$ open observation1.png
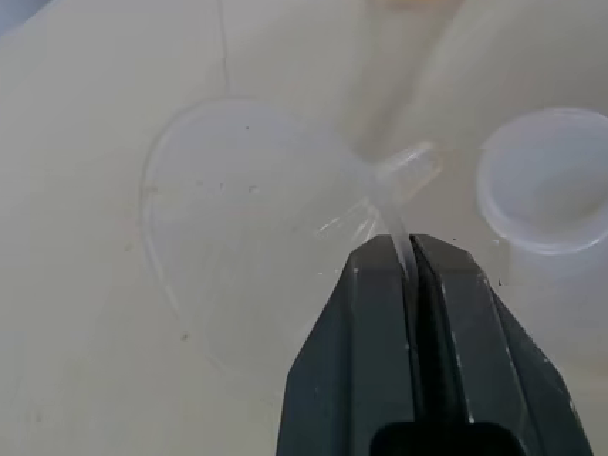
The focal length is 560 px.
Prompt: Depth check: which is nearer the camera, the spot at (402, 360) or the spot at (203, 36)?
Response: The spot at (402, 360).

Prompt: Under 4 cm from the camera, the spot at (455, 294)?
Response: Nope.

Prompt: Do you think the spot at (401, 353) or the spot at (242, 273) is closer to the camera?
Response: The spot at (401, 353).

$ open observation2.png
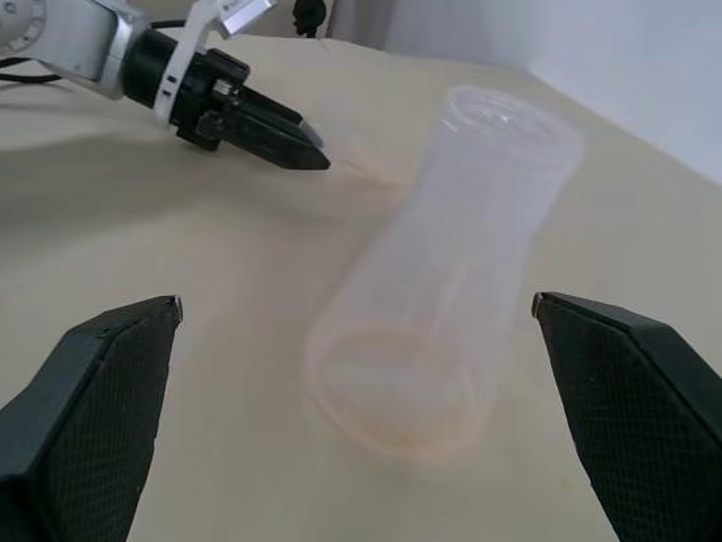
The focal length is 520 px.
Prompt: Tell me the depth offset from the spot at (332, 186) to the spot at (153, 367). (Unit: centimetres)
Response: -28 cm.

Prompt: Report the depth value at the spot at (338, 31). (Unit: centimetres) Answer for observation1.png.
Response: 34 cm.

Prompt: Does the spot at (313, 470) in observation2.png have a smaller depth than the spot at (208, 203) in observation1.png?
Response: Nope.

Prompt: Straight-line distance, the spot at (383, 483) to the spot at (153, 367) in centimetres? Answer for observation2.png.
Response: 13 cm.

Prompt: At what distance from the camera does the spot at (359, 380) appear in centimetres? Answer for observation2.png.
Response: 23 cm.

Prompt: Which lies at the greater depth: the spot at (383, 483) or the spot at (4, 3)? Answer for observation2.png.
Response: The spot at (4, 3).

